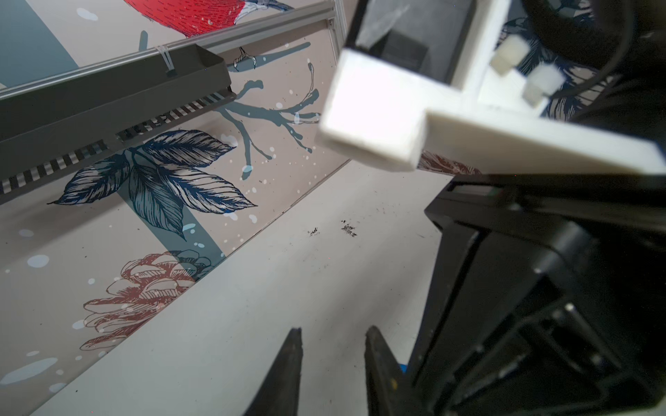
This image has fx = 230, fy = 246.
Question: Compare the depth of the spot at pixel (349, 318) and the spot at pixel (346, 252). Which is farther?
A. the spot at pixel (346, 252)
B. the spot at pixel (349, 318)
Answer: A

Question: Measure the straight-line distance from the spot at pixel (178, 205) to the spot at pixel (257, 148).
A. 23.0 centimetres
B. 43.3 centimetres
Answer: A

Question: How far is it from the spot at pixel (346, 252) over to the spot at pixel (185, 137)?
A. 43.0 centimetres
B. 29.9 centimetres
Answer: A

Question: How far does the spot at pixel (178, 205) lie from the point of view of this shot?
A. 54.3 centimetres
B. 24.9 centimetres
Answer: A

